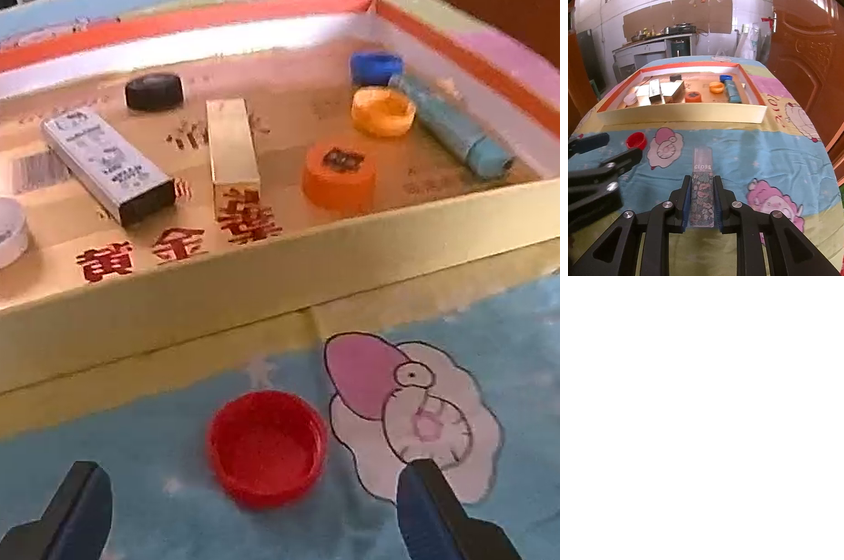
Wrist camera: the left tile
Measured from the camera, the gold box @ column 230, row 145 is 216 millimeters away.
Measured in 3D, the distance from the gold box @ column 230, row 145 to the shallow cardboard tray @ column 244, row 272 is 77 millimeters.
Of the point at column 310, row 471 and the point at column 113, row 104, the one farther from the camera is the point at column 113, row 104.
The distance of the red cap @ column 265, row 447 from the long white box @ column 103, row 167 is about 133 millimeters.
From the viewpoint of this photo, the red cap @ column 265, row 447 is 141 millimeters away.
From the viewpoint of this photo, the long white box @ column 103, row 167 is 213 millimeters away.
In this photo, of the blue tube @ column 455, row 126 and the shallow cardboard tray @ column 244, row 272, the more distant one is the blue tube.
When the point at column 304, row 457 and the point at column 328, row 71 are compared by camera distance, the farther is the point at column 328, row 71.
